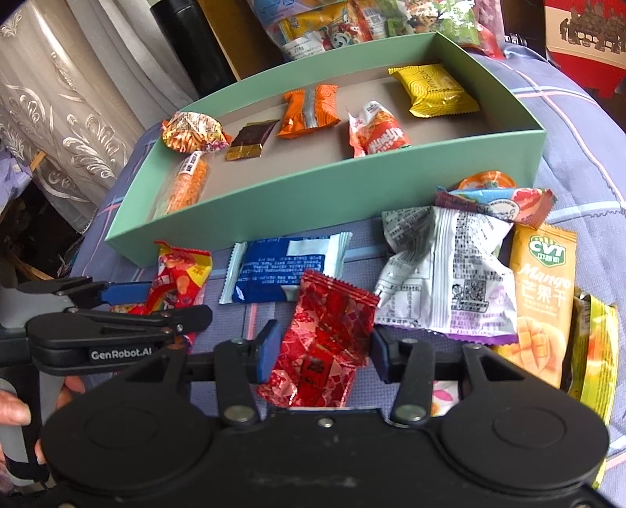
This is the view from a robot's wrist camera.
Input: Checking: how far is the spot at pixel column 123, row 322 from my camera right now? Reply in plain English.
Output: The photo places the spot at pixel column 123, row 322 at a depth of 12.8 centimetres.
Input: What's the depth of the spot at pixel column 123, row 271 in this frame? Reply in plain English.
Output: From the lens, the spot at pixel column 123, row 271 is about 27.7 centimetres away.
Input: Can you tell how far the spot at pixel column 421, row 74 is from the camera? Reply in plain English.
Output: The z-distance from the camera to the spot at pixel column 421, row 74 is 26.1 centimetres.
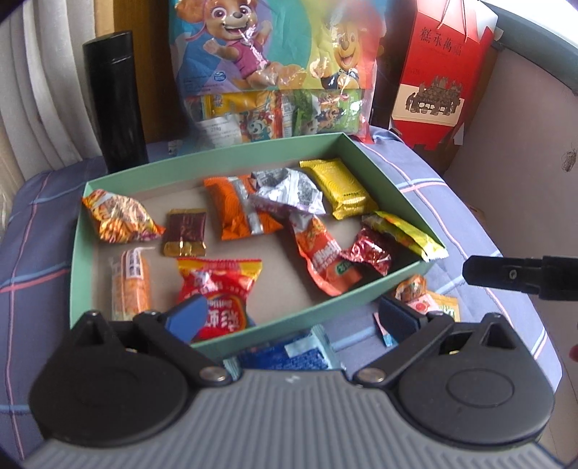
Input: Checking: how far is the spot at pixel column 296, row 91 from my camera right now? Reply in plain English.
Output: The photo places the spot at pixel column 296, row 91 at a depth of 36.3 centimetres.
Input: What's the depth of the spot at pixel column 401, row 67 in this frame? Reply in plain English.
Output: From the lens, the spot at pixel column 401, row 67 is about 62.8 centimetres away.
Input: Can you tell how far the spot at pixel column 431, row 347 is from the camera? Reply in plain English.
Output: The z-distance from the camera to the spot at pixel column 431, row 347 is 7.1 centimetres.
